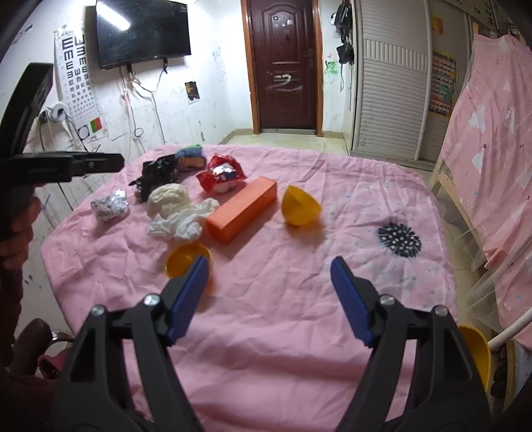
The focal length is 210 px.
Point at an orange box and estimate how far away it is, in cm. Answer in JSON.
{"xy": [233, 215], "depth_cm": 19.3}
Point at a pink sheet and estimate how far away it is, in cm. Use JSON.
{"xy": [272, 356], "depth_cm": 10.5}
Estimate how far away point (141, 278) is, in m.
0.162
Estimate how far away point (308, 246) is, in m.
0.187
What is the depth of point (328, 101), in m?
2.143
